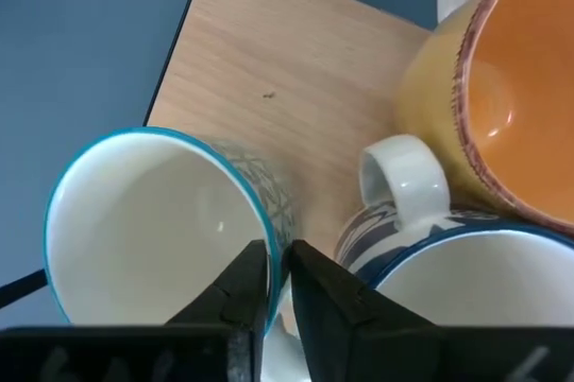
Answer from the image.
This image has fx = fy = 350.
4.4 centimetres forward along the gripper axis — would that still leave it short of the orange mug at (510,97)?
Yes
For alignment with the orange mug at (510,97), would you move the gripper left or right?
Right
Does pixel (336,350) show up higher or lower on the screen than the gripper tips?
Lower
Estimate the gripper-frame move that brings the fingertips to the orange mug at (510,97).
13.0 centimetres right, then 4.2 centimetres up, then 9.3 centimetres forward
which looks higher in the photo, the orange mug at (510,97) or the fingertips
The orange mug at (510,97)
